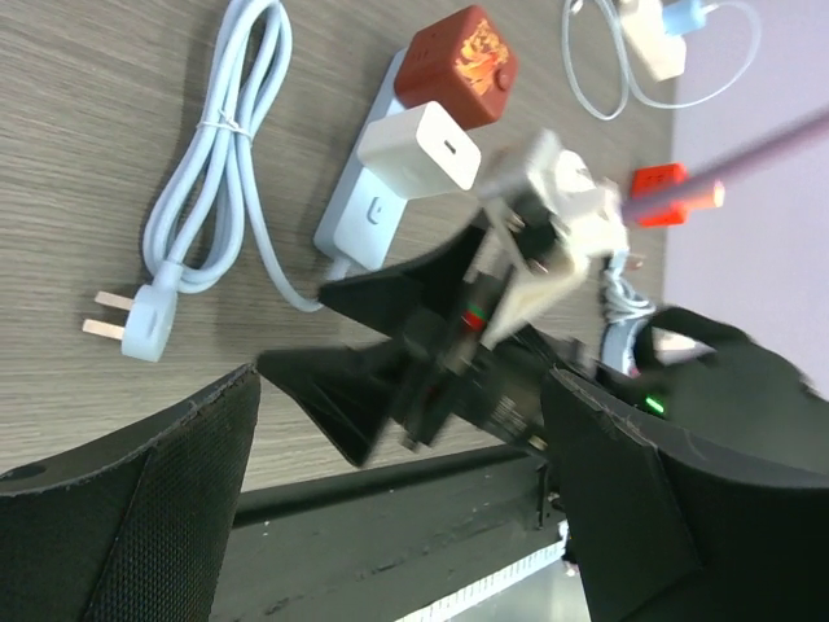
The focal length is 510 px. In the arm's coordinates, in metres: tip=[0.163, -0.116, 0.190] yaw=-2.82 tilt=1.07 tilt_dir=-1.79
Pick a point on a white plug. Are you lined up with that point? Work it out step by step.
White plug: pixel (419, 152)
Going straight down, the gripper lands at: (178, 341)
Gap right in the image ~ 0.109 m
Gap up in the image ~ 0.108 m
Image right, in the arm's axes = (cos(yaw), sin(yaw)) = (cos(-2.82), sin(-2.82)) = (-0.949, -0.316)
Image up, in the arm's axes = (-sin(yaw), cos(yaw)) = (0.316, -0.949)
Move = gap right * image right + gap up * image up = 0.109 * (-0.949, -0.316) + 0.108 * (0.316, -0.949) = (-0.069, -0.137) m
Target = tip + move = (0.163, -0.116) + (-0.069, -0.137) = (0.094, -0.253) m
Length of the move = sqrt((-0.069)**2 + (-0.137)**2) = 0.153 m
Lined up (within 0.02 m)? 0.153 >= 0.02, so no
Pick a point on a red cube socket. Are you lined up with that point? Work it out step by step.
Red cube socket: pixel (459, 65)
Going straight down, the gripper lands at: (178, 341)
Gap right in the image ~ 0.134 m
Gap up in the image ~ 0.164 m
Image right, in the arm's axes = (cos(yaw), sin(yaw)) = (cos(-2.82), sin(-2.82)) = (-0.949, -0.316)
Image up, in the arm's axes = (-sin(yaw), cos(yaw)) = (0.316, -0.949)
Move = gap right * image right + gap up * image up = 0.134 * (-0.949, -0.316) + 0.164 * (0.316, -0.949) = (-0.075, -0.198) m
Target = tip + move = (0.163, -0.116) + (-0.075, -0.198) = (0.088, -0.314) m
Length of the move = sqrt((-0.075)**2 + (-0.198)**2) = 0.212 m
Lined up (within 0.02 m)? 0.212 >= 0.02, so no
